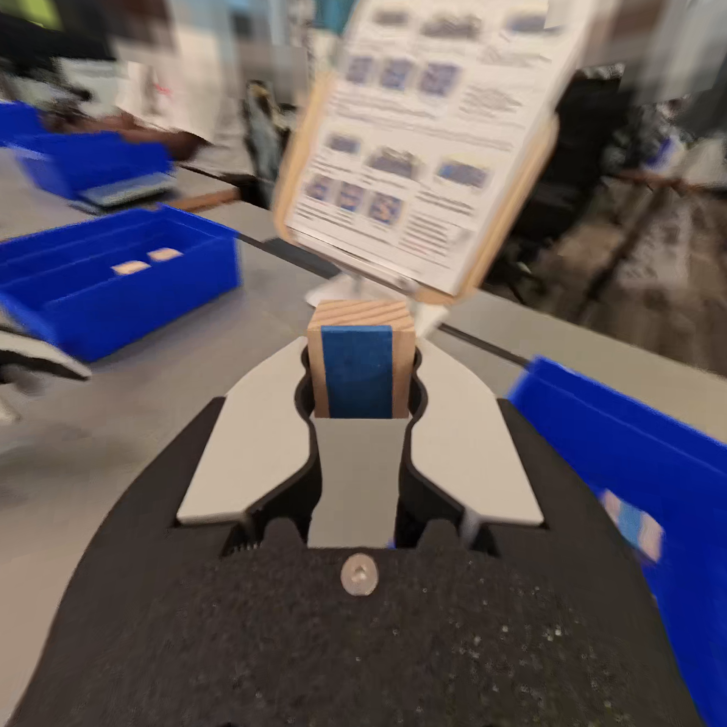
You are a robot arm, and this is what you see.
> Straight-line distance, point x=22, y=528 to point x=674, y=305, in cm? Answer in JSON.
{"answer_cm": 299.6}
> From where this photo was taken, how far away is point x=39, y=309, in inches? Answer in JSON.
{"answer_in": 19.2}
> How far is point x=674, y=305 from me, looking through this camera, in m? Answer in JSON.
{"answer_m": 2.025}
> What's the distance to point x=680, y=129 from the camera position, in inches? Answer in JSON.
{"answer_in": 43.0}
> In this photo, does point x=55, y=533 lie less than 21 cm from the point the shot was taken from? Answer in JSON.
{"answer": false}
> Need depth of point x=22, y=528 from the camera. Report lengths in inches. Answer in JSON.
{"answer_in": 10.8}
